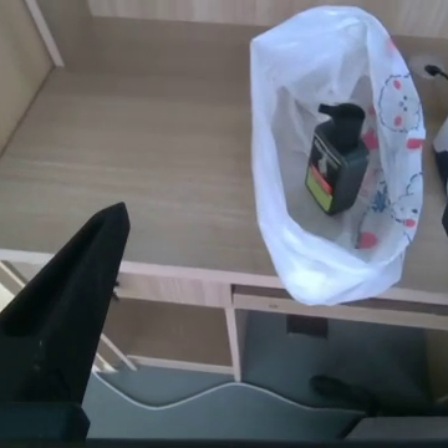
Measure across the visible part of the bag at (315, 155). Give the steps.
True size ≈ 19.2 cm
Opposite edges: (251, 157), (422, 154)
Size in the image = √((422 - 251)² + (157 - 154)²) = 171 px
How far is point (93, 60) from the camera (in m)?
0.662
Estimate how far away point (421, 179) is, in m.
0.442
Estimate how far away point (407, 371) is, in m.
1.105
